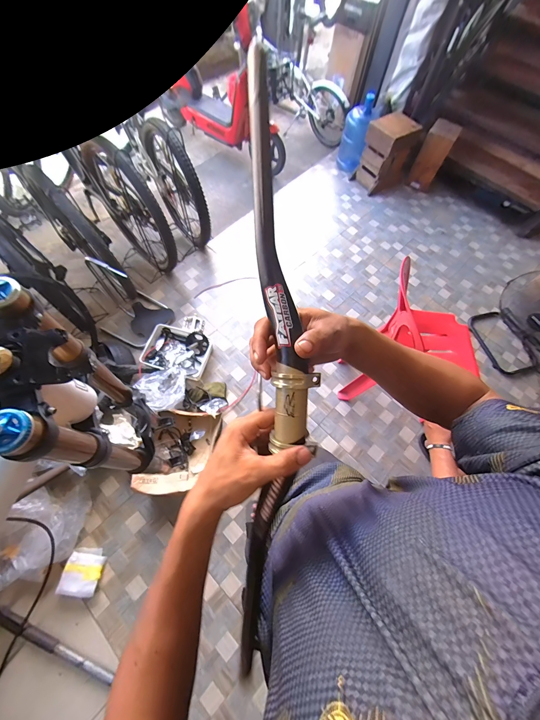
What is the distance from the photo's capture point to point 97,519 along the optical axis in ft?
4.03

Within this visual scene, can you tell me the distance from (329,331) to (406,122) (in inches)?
104.24

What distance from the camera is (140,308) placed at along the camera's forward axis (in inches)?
64.20

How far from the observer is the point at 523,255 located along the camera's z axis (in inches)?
84.43

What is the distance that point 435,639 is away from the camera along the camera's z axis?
15.7 centimetres

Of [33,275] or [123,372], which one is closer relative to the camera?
[33,275]

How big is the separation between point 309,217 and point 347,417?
1.56 m

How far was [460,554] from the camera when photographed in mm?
185

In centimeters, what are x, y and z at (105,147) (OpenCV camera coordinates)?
(-74.4, -96.1, 126.7)

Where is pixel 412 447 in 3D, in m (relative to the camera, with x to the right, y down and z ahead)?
(0.732, 0.450, 1.438)

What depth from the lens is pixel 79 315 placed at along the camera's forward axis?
53.48 inches

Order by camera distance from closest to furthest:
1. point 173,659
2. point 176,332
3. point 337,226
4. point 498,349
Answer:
point 173,659 → point 176,332 → point 498,349 → point 337,226

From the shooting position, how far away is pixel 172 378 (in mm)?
1354

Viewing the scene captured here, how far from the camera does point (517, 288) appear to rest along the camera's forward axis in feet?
6.57

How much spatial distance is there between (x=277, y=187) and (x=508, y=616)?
2819 mm

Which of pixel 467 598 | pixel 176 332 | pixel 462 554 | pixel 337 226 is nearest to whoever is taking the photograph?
pixel 467 598

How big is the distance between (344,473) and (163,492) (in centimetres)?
94.1

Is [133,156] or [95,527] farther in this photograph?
[133,156]

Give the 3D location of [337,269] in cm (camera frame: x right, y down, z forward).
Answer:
(47.2, -63.2, 195.0)

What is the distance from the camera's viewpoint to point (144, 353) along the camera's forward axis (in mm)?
1456

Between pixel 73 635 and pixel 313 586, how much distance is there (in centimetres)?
138.0

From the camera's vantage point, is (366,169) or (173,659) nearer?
(173,659)

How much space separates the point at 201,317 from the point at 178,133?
92.8 centimetres
